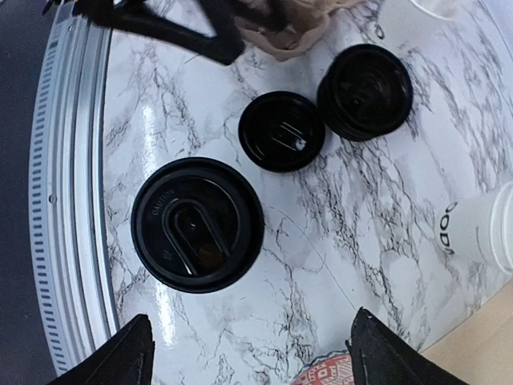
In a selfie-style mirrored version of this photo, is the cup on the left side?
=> yes
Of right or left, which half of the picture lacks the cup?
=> left
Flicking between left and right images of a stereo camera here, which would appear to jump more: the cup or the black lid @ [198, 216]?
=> the black lid
